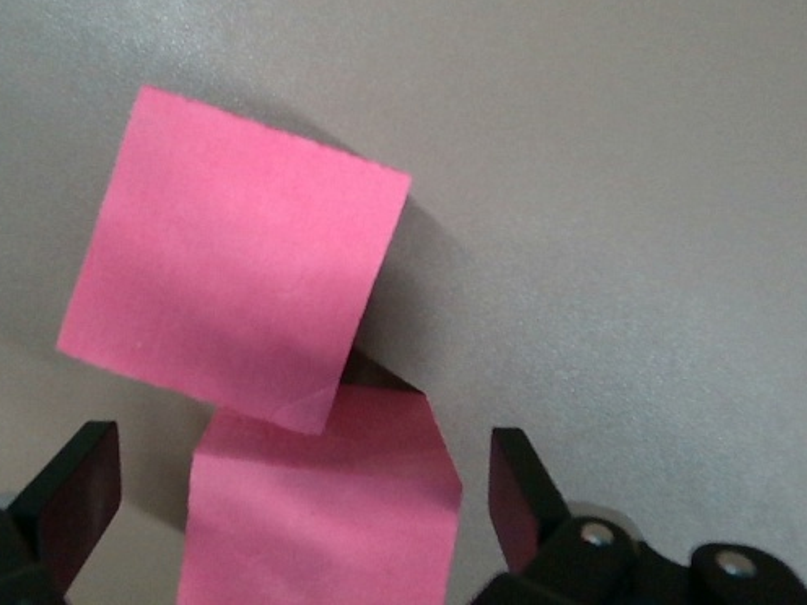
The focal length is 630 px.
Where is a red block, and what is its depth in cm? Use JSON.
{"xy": [326, 516], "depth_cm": 13.5}
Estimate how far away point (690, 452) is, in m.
0.200
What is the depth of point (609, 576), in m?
0.094
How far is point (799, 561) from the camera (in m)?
0.204
